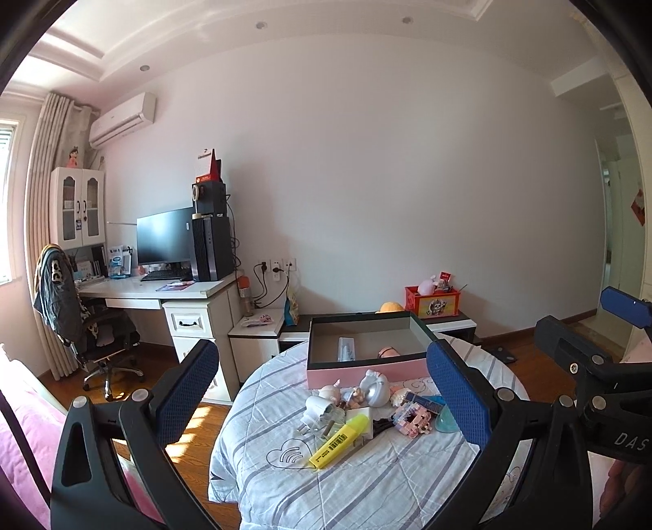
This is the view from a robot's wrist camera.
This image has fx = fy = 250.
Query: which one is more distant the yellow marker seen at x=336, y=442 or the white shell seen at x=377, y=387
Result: the white shell
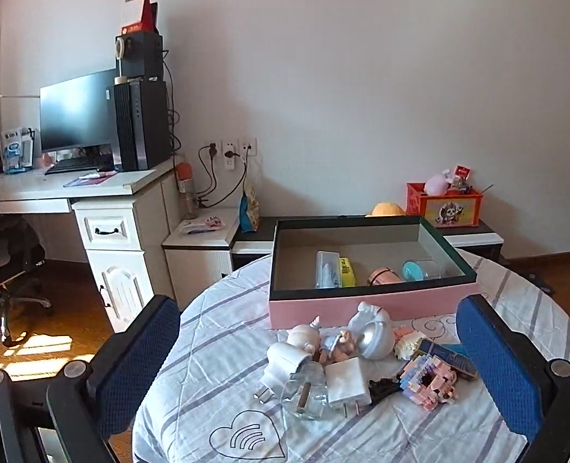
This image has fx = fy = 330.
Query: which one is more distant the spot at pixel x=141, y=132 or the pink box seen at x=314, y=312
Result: the spot at pixel x=141, y=132
